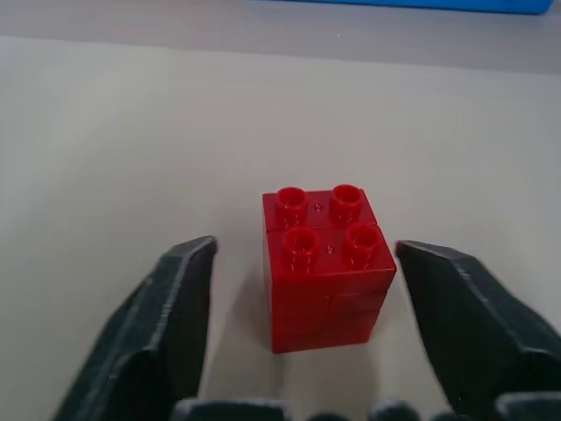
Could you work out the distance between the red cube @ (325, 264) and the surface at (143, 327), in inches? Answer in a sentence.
The distance is about 1.7 in.
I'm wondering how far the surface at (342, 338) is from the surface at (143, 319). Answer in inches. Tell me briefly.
~2.6 in
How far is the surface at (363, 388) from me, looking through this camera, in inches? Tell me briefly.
Approximately 4.0 in.
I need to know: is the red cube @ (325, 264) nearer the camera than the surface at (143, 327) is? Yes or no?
No.
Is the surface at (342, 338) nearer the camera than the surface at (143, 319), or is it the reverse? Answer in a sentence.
The closer one is the surface at (143, 319).
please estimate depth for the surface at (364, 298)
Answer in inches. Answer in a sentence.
I'd say 3.7 in.
